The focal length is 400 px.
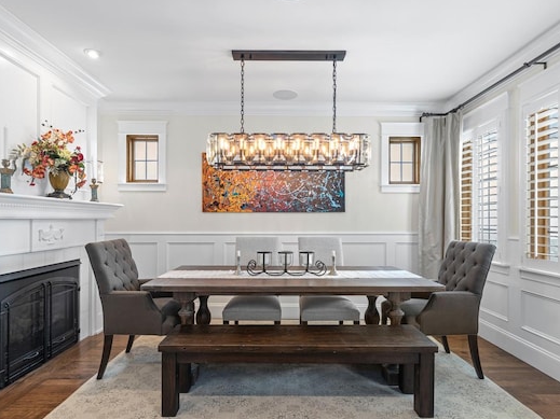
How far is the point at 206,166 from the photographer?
16.4ft

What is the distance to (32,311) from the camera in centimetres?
319

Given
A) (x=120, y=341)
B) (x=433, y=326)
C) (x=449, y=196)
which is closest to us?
(x=433, y=326)

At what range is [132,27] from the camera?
3.03 m

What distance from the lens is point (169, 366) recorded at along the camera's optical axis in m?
2.46

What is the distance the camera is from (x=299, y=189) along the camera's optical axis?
16.4 feet

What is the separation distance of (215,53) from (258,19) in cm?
71

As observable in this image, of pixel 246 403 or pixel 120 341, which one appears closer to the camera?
pixel 246 403

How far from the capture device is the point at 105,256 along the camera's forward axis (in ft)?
10.3

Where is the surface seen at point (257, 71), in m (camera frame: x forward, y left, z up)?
(3.89, 0.22, 1.34)

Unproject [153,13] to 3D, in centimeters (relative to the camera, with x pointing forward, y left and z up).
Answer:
(282, 89, 138)

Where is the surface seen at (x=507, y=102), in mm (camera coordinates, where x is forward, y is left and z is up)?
(3805, -2140, 1004)

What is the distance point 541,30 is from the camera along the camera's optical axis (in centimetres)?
312

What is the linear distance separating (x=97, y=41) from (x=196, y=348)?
2.60 m

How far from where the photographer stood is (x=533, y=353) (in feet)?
10.9

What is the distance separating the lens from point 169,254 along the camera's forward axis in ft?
16.4

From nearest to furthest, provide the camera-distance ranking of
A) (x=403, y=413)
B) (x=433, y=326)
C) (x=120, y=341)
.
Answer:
1. (x=403, y=413)
2. (x=433, y=326)
3. (x=120, y=341)

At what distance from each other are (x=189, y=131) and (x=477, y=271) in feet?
11.8

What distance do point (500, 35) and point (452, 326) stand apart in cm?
231

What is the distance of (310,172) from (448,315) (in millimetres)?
2488

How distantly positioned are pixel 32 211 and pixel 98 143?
2153 mm

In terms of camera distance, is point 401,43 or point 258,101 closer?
point 401,43

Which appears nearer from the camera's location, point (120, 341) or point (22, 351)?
point (22, 351)
